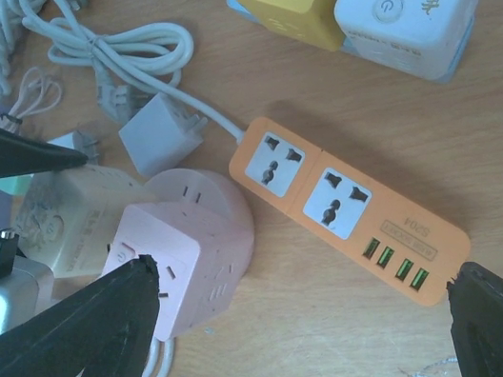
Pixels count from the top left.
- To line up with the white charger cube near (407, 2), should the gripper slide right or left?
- right
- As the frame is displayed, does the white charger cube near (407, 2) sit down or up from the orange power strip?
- up
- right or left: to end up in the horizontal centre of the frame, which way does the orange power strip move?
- left
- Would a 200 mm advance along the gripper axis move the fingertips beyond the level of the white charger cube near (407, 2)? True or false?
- true
